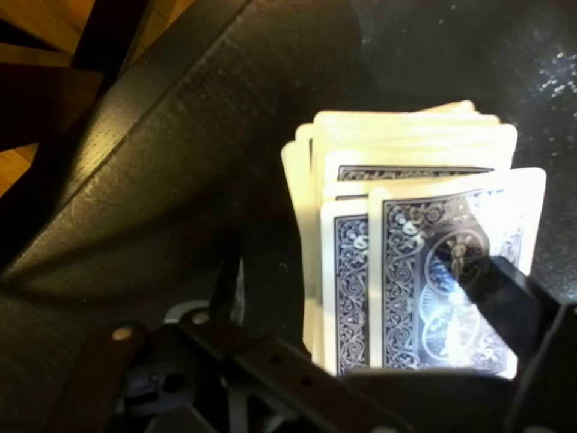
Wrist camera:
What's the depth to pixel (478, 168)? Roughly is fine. about 15 cm
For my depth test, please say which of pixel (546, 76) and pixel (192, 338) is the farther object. pixel (546, 76)
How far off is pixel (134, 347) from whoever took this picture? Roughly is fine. about 10 cm
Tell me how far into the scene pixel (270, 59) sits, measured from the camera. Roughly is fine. about 14 cm
